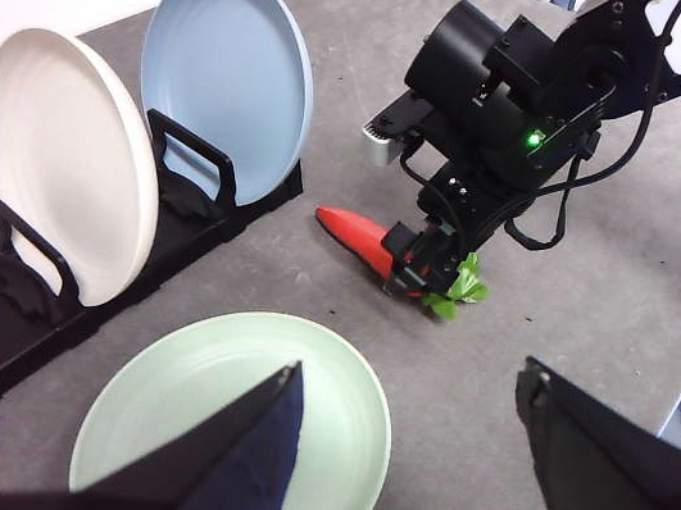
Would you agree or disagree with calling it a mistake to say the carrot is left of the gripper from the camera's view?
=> disagree
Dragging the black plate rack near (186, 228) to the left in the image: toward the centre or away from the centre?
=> away from the centre
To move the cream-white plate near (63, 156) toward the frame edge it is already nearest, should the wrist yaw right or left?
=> right
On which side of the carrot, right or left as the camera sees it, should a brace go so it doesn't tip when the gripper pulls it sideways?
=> right
